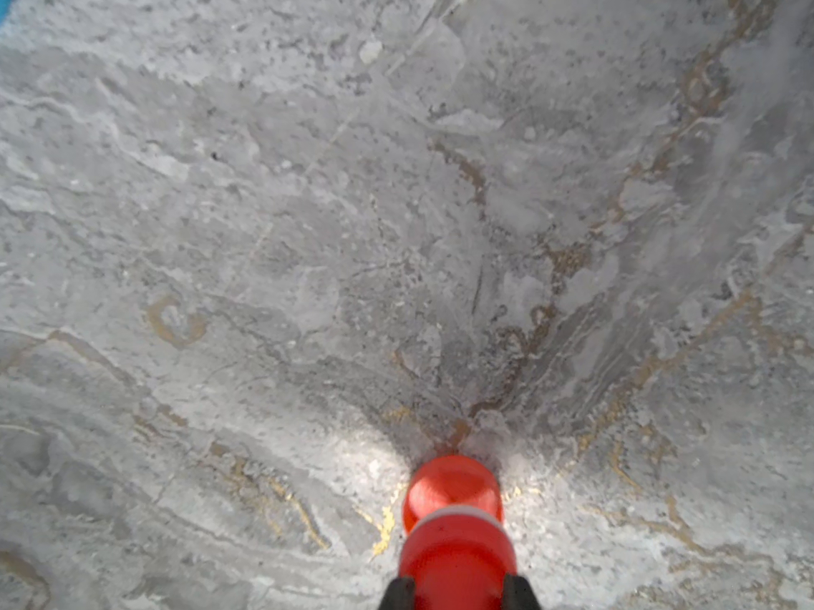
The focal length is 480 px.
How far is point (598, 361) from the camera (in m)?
0.123
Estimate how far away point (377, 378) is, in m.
0.125
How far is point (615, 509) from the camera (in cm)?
13.2
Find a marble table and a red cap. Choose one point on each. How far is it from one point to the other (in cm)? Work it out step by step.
Marble table: pixel (689, 583), depth ~ 13.6 cm
Red cap: pixel (449, 490), depth ~ 12.1 cm
Gap across the image ~ 7.4 cm
Depth gap = 13.6 - 12.1 = 1.5 cm
Total distance = sqrt(gap across the image**2 + depth gap**2) = sqrt(7.4**2 + 1.5**2) = 7.6 cm
